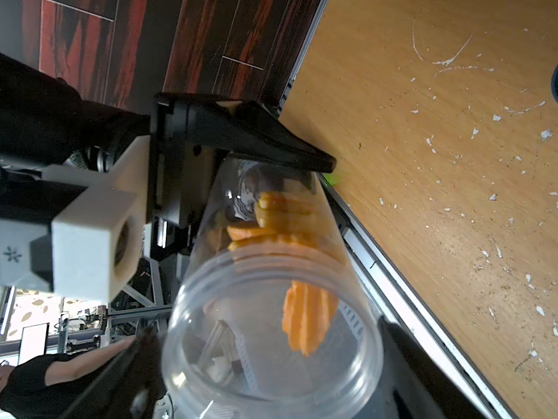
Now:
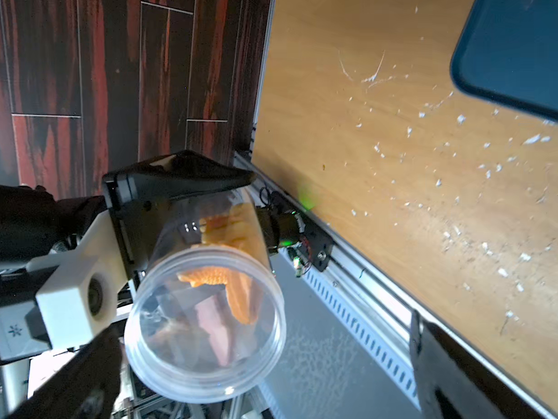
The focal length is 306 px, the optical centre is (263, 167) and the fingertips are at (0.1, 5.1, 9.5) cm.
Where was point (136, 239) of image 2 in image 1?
[173, 183]
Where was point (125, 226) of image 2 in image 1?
[165, 163]
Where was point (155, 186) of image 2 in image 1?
[216, 131]
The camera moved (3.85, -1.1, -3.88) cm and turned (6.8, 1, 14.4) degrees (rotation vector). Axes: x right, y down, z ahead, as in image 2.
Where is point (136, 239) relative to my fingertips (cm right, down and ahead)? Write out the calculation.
In image 1: (173, 183)
Lens distortion: small
Without the rotation = (173, 183) rotated by (-6.8, -1, -14.4) degrees = (177, 243)
Parallax in x = 177 − 136 = 41 px
Pixels from centre = 177 − 263 = -86 px
Depth = (focal length × move right − pixels from centre × move ahead) / parallax = (306 × 3.85 − (-86) × (-3.88)) / 41 = (1178.1 − 333.68) / 41 = 844.42 / 41 = 20.6 cm
Right of the camera ≈ -8.6 cm
Down from the camera ≈ 4.5 cm
Offset = (right, down, depth) − fingertips = (-8.6, 4.5, 20.6) − (0.1, 5.1, 9.5) = (-8.7, -0.6, 11.1) cm
Is that point where the fingertips would close? no
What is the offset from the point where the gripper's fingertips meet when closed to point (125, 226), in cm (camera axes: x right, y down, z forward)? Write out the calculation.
In image 1: (165, 163)
Lens distortion: small
Without the rotation = (165, 163) rotated by (-6.8, -1, -14.4) degrees = (165, 225)
Parallax in x = 165 − 125 = 40 px
Pixels from centre = 165 − 263 = -98 px
Depth = (focal length × move right − pixels from centre × move ahead) / parallax = (306 × 3.85 − (-98) × (-3.88)) / 40 = (1178.1 − 380.24) / 40 = 797.86 / 40 = 19.9 cm
Right of the camera ≈ -9.0 cm
Down from the camera ≈ 3.6 cm
Offset = (right, down, depth) − fingertips = (-9.0, 3.6, 19.9) − (0.1, 5.1, 9.5) = (-9.1, -1.5, 10.4) cm
Is that point where the fingertips would close? no
